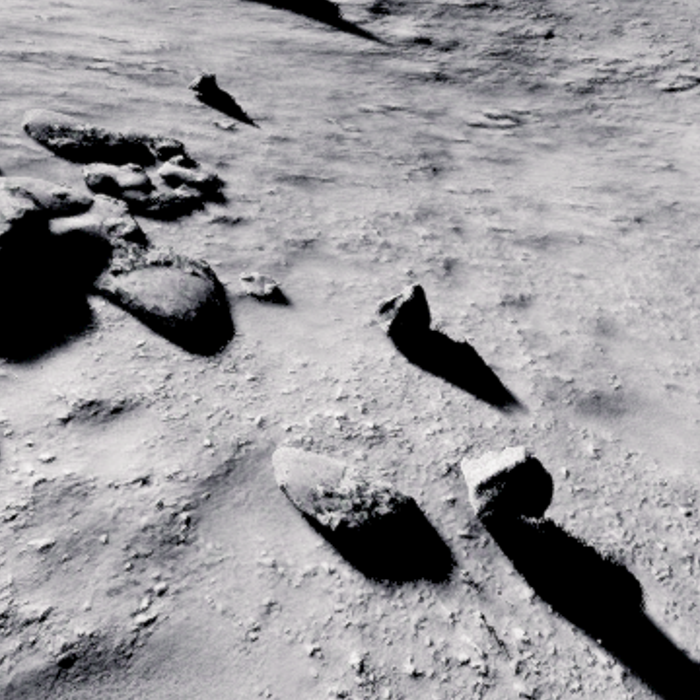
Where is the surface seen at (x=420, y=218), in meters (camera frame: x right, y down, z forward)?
(1.15, -2.26, 10.53)

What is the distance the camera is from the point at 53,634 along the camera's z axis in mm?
3570

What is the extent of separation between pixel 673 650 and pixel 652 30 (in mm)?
28570

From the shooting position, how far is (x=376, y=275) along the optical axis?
8491mm

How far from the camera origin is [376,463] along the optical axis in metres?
5.50

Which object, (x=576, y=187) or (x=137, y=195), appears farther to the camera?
(x=576, y=187)

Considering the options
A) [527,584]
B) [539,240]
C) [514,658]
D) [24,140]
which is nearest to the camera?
[514,658]

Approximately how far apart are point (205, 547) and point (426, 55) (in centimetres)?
1974

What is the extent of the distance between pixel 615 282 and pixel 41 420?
345 inches

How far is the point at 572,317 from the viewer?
903 centimetres

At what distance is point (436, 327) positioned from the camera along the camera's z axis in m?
7.81

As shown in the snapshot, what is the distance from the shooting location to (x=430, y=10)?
24.2 metres

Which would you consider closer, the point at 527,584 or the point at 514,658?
the point at 514,658

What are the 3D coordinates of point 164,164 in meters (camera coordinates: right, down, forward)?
(-2.95, -2.96, 9.26)

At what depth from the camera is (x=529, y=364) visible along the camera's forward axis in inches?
303

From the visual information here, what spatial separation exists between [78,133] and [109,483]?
6.69m

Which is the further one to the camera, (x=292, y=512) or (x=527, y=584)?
(x=527, y=584)

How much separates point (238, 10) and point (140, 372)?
19160 millimetres

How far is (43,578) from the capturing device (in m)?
3.78

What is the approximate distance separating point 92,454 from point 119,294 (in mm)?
2149

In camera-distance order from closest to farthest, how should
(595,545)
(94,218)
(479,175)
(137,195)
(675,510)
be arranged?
(595,545)
(675,510)
(94,218)
(137,195)
(479,175)

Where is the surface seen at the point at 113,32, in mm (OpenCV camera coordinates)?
(-6403, -8643, 15151)

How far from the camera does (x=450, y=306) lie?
8.35 meters
